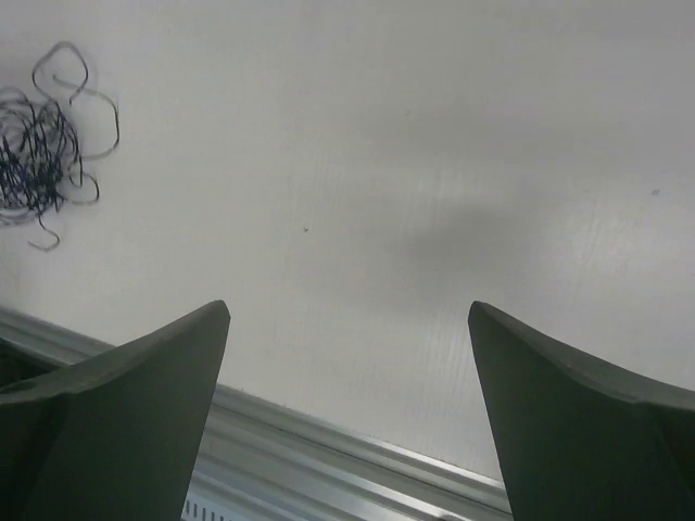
From this vantage point, how far off is point 73,444?
Answer:
69 mm.
How much further away from here is point 99,225 than point 494,155?
Answer:
138 mm.
Please compare point 97,378 and point 78,357 and say which is nearer to the camera.
Answer:
Point 97,378.
How far does point 566,103 lie from the point of view of this shot?
Answer:
271 mm.
What distance separates point 652,97 from the camera?
Answer:
255 mm.
